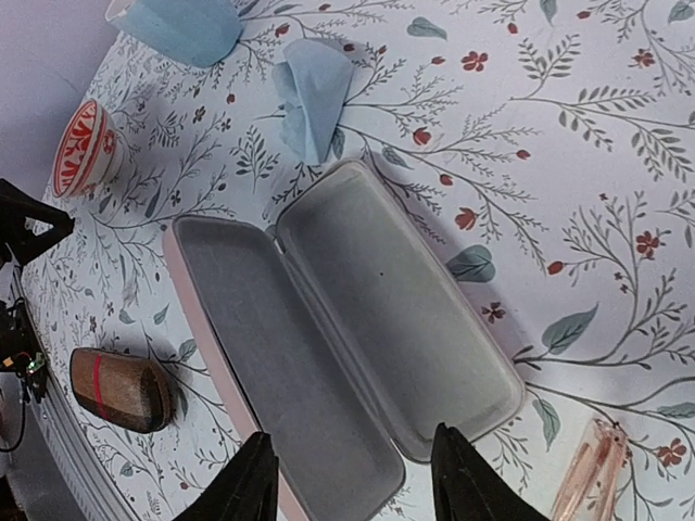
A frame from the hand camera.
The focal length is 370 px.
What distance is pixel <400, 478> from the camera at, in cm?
15.7 cm.
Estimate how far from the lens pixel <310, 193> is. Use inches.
8.6 in.
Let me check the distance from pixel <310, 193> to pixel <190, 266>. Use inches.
3.6 in.
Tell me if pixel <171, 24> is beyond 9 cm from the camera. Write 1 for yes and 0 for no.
1
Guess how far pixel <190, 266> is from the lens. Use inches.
6.0 in.
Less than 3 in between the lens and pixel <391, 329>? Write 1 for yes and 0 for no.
0
